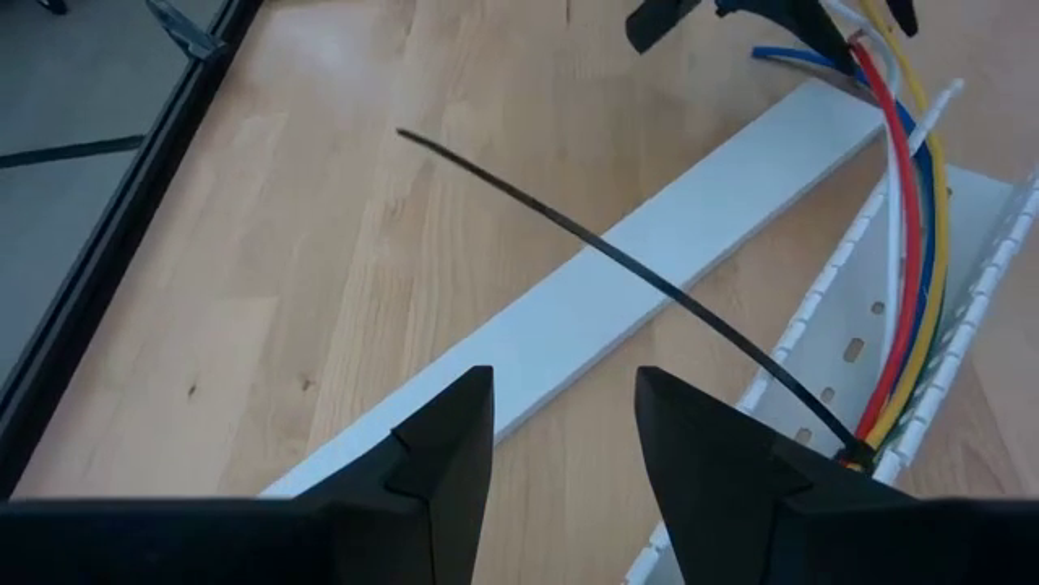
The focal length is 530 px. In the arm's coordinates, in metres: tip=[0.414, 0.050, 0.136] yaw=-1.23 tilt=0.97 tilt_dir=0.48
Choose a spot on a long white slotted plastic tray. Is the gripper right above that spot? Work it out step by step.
Long white slotted plastic tray: pixel (994, 210)
Spot straight below the gripper: (612, 522)
Gap right in the picture ~ 0.196 m
Gap up in the picture ~ 0.131 m
Picture right, in the arm's axes = (cos(yaw), sin(yaw)) = (cos(-1.23), sin(-1.23)) = (0.334, -0.942)
Picture up, in the arm's axes = (-sin(yaw), cos(yaw)) = (0.942, 0.334)
Move = gap right * picture right + gap up * picture up = 0.196 * (0.334, -0.942) + 0.131 * (0.942, 0.334) = (0.189, -0.141) m
Target = tip + move = (0.414, 0.050) + (0.189, -0.141) = (0.603, -0.091) m
Length of the move = sqrt(0.189**2 + (-0.141)**2) = 0.236 m
Lined up (within 0.02 m)? 0.236 >= 0.02, so no
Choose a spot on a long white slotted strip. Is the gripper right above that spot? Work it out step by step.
Long white slotted strip: pixel (582, 309)
Spot straight below the gripper: (612, 522)
Gap right in the picture ~ -0.005 m
Gap up in the picture ~ 0.099 m
Picture right, in the arm's axes = (cos(yaw), sin(yaw)) = (cos(-1.23), sin(-1.23)) = (0.334, -0.942)
Picture up, in the arm's axes = (-sin(yaw), cos(yaw)) = (0.942, 0.334)
Move = gap right * picture right + gap up * picture up = -0.005 * (0.334, -0.942) + 0.099 * (0.942, 0.334) = (0.092, 0.038) m
Target = tip + move = (0.414, 0.050) + (0.092, 0.038) = (0.506, 0.088) m
Length of the move = sqrt(0.092**2 + 0.038**2) = 0.100 m
Lined up (within 0.02 m)? 0.100 >= 0.02, so no
